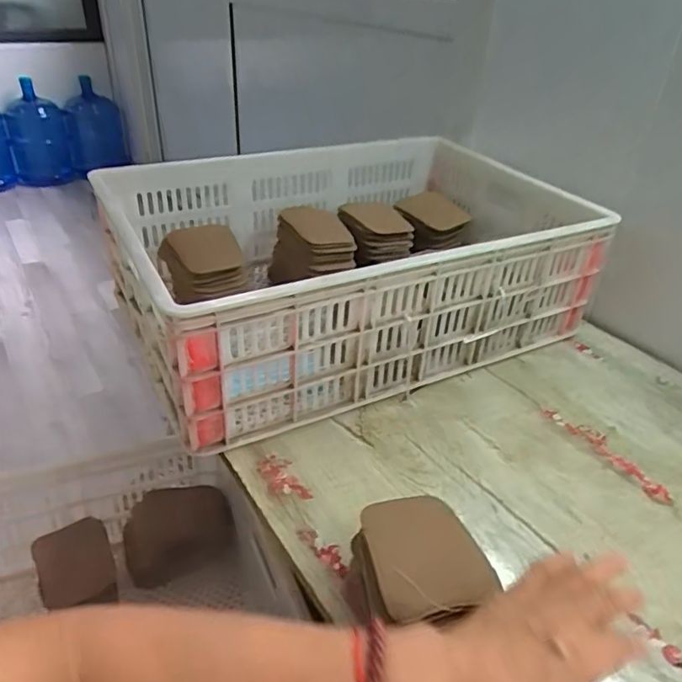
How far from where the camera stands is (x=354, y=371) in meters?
0.661

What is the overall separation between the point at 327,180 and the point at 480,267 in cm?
42.2

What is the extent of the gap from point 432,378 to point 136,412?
112.9 cm

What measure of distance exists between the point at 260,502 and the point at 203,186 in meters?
0.524

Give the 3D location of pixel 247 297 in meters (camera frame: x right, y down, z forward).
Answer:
(-0.086, -0.040, 0.521)

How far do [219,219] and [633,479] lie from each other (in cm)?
70.4

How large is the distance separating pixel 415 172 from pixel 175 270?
1.663 ft

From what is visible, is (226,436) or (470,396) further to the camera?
(470,396)

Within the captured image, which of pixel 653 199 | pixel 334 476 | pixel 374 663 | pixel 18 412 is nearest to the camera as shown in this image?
pixel 374 663

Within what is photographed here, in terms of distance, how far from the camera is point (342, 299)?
0.589 meters

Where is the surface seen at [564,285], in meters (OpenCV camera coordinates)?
(0.313, -0.077, 0.790)

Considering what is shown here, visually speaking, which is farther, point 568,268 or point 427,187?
point 427,187

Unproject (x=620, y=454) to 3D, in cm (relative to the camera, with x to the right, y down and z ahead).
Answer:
(32.3, 13.1, 65.0)

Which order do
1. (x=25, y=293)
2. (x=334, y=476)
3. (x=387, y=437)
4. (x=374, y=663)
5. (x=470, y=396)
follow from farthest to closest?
1. (x=25, y=293)
2. (x=470, y=396)
3. (x=387, y=437)
4. (x=334, y=476)
5. (x=374, y=663)

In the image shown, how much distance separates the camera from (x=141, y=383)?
1.746 meters

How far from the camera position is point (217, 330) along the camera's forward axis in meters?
0.528

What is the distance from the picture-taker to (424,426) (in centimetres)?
66.9

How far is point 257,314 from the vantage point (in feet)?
1.768

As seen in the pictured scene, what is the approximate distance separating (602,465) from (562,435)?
0.055 meters

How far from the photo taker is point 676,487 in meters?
0.609

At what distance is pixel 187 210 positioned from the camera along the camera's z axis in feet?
2.955

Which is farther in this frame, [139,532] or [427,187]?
[427,187]

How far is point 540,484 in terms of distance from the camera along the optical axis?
603 mm
